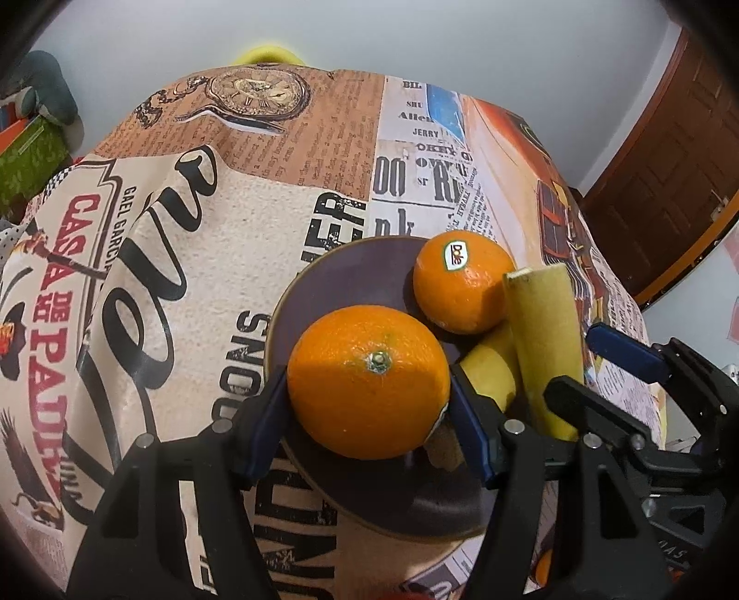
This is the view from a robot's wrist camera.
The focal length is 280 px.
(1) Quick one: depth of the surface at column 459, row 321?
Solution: Around 15 cm.
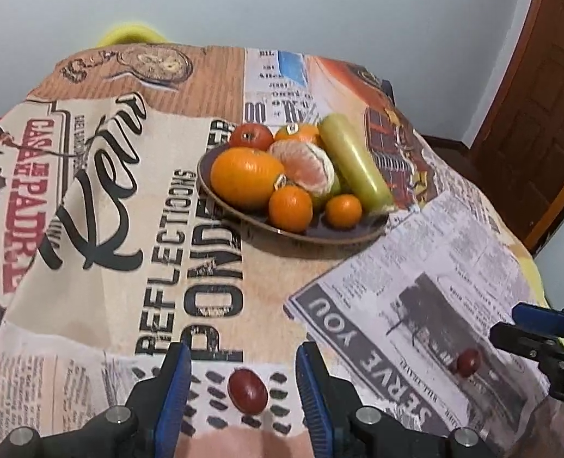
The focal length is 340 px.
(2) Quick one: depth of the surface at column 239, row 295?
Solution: Around 23 cm.
